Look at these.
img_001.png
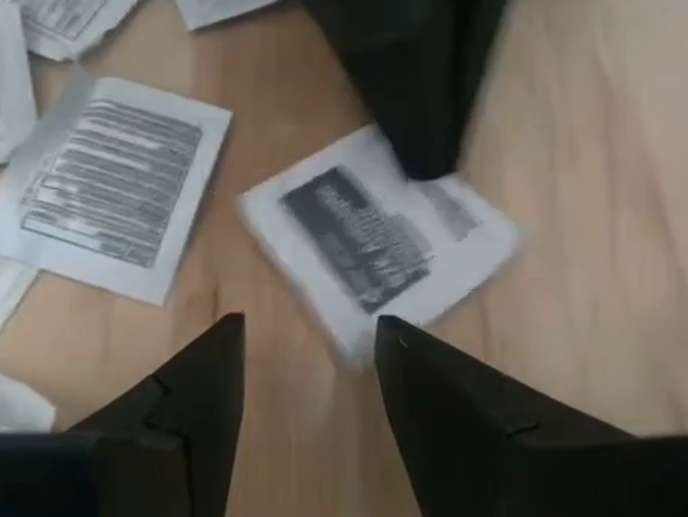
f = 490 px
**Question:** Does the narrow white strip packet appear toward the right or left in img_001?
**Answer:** left

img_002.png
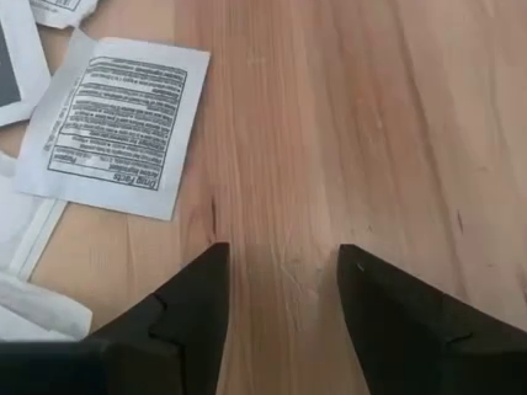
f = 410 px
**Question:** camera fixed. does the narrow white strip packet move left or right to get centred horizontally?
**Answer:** right

